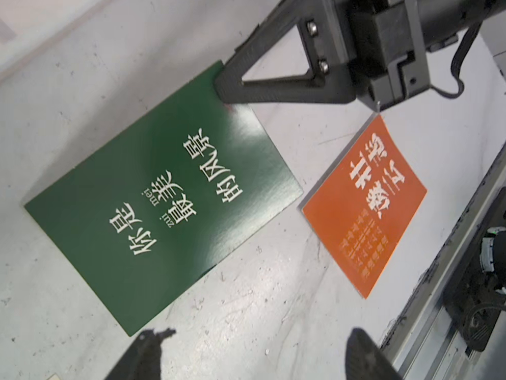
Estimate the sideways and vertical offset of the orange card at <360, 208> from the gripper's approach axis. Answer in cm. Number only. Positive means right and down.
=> [11.1, 10.4]
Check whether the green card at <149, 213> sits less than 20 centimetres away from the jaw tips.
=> yes
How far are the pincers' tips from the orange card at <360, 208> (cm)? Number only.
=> 25.3
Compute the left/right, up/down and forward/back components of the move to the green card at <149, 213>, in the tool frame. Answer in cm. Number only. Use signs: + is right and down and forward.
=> [-5.6, 3.8, 10.6]
